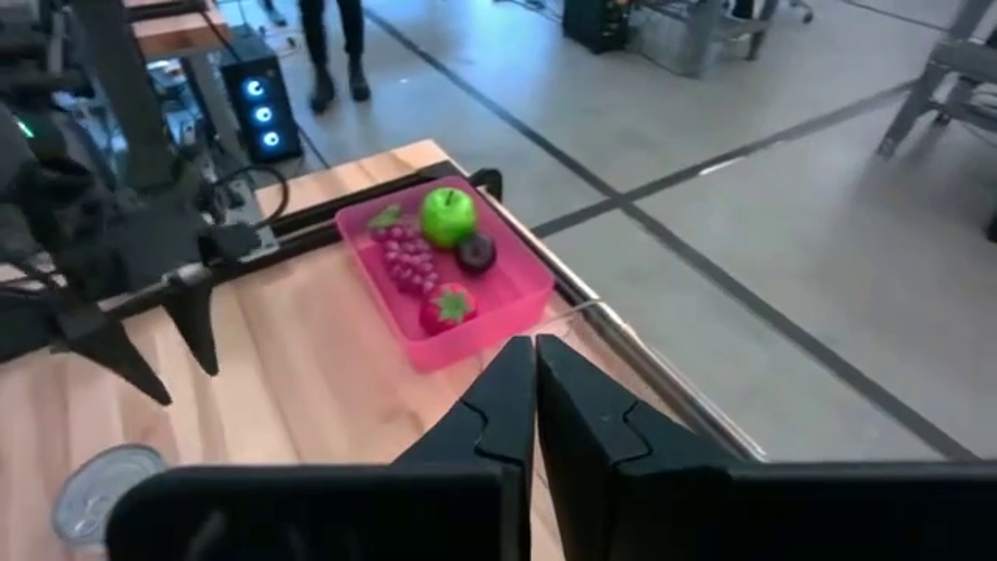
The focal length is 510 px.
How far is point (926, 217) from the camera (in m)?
2.181
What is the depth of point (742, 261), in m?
1.965
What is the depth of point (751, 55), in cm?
339.3
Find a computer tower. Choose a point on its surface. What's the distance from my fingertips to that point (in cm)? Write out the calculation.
Where the fingertips would meet: at (545, 363), depth ~ 10.9 cm
Computer tower: at (586, 30), depth ~ 339.9 cm
Ahead = object depth - fingertip depth = 339.9 - 10.9 = 329.0 cm
Right of the fingertips ~ 59.7 cm
Down from the fingertips ~ -167.4 cm
Total distance = sqrt(ahead**2 + right**2 + down**2) = sqrt(329.0**2 + 59.7**2 + (-167.4)**2) = 373.9 cm
